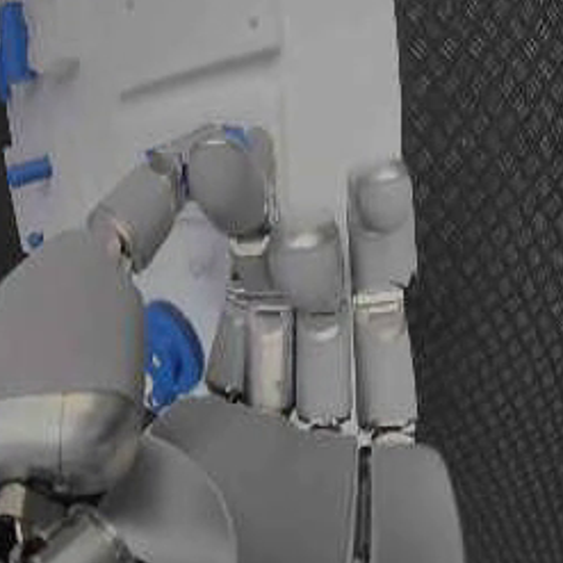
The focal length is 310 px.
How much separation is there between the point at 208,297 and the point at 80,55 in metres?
0.17

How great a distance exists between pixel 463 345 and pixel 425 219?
5.4cm

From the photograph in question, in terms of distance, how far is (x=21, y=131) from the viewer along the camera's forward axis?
0.731ft

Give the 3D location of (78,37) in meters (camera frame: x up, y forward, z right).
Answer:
(0.135, 0.154, -0.134)

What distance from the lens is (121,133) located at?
6.69 inches

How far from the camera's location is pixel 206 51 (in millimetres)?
127

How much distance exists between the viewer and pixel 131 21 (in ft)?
0.44

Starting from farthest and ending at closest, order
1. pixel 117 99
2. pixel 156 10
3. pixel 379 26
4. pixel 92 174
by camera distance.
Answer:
pixel 92 174 → pixel 117 99 → pixel 156 10 → pixel 379 26

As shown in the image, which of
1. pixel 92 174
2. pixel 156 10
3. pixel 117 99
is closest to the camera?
pixel 156 10

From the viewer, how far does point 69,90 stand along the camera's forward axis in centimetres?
17.7

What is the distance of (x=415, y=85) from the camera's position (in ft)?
0.38

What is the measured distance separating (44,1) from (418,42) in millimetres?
246

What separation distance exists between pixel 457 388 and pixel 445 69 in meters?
0.12

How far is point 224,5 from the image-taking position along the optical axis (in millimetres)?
116

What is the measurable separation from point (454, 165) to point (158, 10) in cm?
15.5

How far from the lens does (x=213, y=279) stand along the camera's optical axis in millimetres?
182

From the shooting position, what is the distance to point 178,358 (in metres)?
0.20

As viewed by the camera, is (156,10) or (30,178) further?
(30,178)

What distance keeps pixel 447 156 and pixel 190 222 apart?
0.444 ft

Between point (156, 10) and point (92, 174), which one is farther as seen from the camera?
point (92, 174)

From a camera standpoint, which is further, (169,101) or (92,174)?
(92,174)

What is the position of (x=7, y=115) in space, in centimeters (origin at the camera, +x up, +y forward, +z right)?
(14.3, 23.0, -29.7)

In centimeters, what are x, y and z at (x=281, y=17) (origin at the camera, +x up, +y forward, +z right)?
(9.1, 11.6, 0.5)
